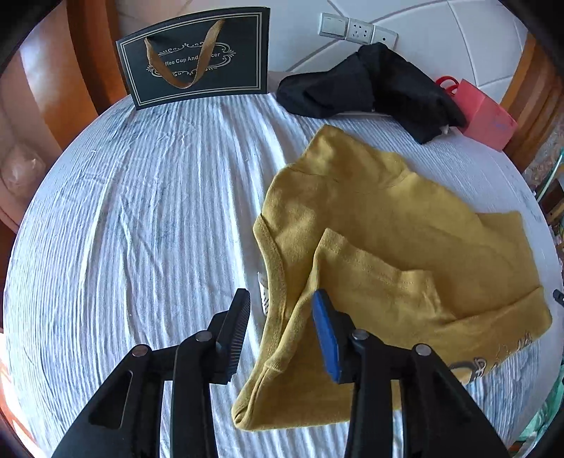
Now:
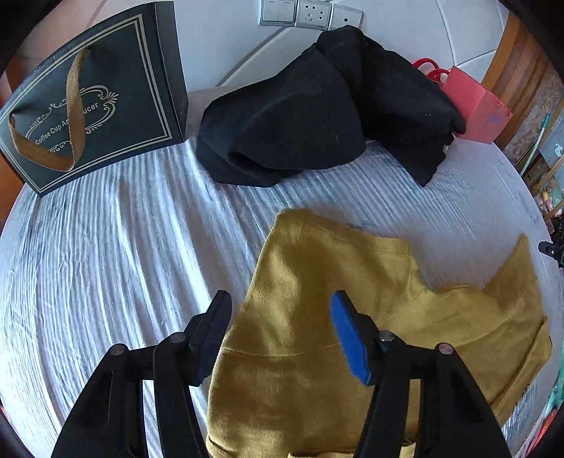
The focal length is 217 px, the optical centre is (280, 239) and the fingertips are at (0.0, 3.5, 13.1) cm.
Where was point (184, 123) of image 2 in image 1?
[266, 85]
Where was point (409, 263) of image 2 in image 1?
[402, 165]
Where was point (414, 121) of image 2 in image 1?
[409, 97]
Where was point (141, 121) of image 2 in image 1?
[244, 73]
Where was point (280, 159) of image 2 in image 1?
[328, 100]
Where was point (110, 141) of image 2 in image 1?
[216, 81]
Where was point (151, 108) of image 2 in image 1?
[253, 67]
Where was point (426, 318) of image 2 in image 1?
[414, 193]
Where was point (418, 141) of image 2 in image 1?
[419, 118]
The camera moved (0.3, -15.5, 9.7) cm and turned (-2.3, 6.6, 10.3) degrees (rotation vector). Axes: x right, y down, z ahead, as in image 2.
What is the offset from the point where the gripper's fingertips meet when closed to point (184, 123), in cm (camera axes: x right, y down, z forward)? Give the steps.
In image 1: (266, 85)
Lens distortion: too large to triangulate
Depth by eye ≈ 22.5 cm
Right of the camera ≈ -12.1 cm
Down from the camera ≈ -14.6 cm
From the fingertips = (right, down, depth) − fingertips = (-12.1, -14.6, 22.5) − (0.0, 3.5, 13.1) = (-12.1, -18.1, 9.4) cm
Between the fingers? no
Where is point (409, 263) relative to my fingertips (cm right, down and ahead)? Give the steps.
In image 1: (402, 165)
Lens distortion: too large to triangulate
Depth by eye ≈ 16.1 cm
Right of the camera ≈ 11.1 cm
Down from the camera ≈ 2.0 cm
From the fingertips = (right, down, depth) − fingertips = (11.1, 2.0, 16.1) − (0.0, 3.5, 13.1) = (11.1, -1.5, 3.0) cm
Between the fingers? no
